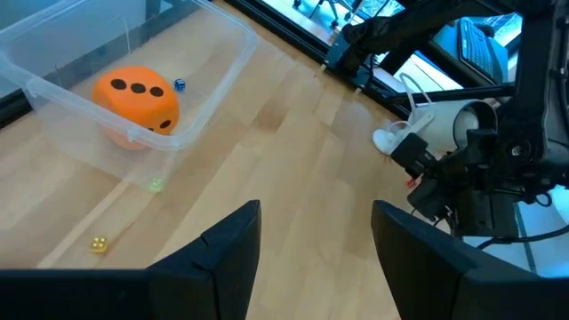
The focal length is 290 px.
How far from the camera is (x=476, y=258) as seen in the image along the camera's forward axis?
0.064 metres

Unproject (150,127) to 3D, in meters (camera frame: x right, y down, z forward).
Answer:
(-0.177, -0.046, 0.372)

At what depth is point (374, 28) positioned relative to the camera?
666 millimetres

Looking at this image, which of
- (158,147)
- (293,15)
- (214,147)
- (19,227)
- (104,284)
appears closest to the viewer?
(104,284)

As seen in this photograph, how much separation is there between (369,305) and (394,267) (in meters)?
0.423

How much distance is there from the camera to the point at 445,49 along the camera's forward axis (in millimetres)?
1286

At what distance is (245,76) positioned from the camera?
24.23 inches

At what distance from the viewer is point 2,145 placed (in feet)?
1.123

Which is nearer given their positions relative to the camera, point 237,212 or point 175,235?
point 237,212

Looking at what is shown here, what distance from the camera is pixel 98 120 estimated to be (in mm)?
255

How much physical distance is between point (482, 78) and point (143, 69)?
1.415 meters

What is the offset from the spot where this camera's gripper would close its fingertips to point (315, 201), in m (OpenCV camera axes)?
(0.040, 0.050, 0.407)

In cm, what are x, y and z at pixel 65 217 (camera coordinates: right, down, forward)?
(-25.9, 6.4, 33.2)

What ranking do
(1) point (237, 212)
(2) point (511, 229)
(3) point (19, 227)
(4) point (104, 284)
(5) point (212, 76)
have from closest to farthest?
(4) point (104, 284) < (1) point (237, 212) < (3) point (19, 227) < (2) point (511, 229) < (5) point (212, 76)

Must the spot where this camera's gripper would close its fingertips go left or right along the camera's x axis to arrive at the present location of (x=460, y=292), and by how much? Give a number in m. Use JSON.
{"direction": "right", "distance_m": 0.026}

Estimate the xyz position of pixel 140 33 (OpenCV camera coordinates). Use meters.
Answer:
(-0.253, -0.223, 0.491)

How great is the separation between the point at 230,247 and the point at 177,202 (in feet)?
1.186

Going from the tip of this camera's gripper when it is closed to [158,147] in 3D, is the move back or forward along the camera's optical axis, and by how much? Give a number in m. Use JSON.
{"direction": "forward", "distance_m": 0.152}

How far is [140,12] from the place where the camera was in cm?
44.8

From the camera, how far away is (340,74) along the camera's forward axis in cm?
77.3

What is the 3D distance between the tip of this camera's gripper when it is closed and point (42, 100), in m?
0.307

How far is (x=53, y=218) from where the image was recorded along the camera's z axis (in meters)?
0.326

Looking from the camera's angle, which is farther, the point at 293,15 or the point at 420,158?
the point at 293,15

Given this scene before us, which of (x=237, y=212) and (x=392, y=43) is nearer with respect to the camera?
(x=237, y=212)

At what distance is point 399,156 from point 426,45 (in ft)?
3.312

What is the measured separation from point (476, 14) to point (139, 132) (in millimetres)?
529

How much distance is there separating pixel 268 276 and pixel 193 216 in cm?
13.5
